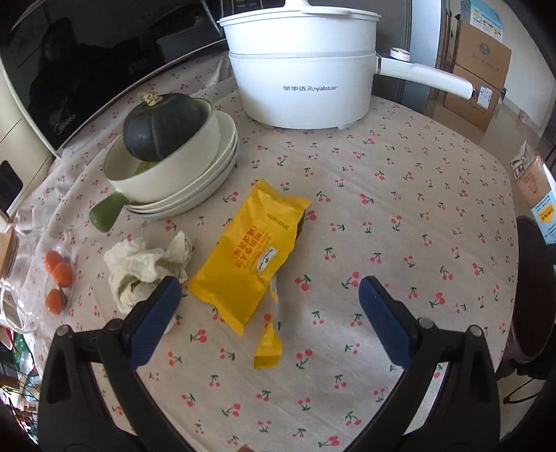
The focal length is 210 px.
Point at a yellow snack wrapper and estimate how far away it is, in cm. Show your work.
Position in the image: (253, 250)
Edges: (215, 307), (283, 195)
Apparent span = sqrt((283 - 215)**2 + (307 - 195)**2) = 131 px
Real span ~ 11.0 cm
Distance from the camera = focal length * real span / apparent span = 210 * 11.0 / 131 = 17.6 cm
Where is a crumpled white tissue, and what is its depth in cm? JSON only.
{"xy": [146, 268], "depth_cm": 15.3}
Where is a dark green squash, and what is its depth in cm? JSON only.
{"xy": [163, 124], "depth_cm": 18.2}
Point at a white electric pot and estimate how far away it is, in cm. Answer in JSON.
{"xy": [302, 66], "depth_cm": 19.5}
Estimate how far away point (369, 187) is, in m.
0.214
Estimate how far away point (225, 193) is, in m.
0.237
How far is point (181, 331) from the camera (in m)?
0.164
